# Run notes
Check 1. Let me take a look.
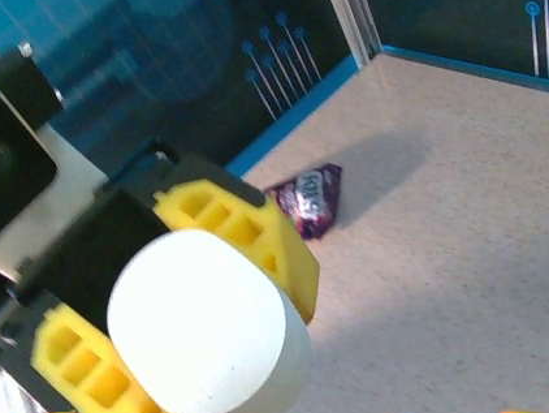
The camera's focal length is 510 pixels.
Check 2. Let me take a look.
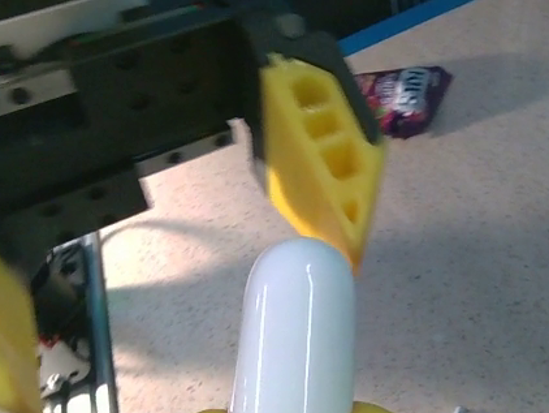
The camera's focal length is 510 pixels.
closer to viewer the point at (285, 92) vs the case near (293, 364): the case near (293, 364)
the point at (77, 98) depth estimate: 157mm
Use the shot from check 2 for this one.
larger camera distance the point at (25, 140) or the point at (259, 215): the point at (259, 215)
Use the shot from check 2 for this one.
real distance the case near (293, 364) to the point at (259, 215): 492mm
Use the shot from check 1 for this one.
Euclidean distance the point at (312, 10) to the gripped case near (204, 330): 819mm
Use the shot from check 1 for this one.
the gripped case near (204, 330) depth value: 121mm
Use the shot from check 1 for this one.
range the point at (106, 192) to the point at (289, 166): 601mm
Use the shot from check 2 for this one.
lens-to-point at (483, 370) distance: 380mm
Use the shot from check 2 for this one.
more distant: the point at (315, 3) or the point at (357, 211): the point at (315, 3)
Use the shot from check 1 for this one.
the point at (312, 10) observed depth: 858mm
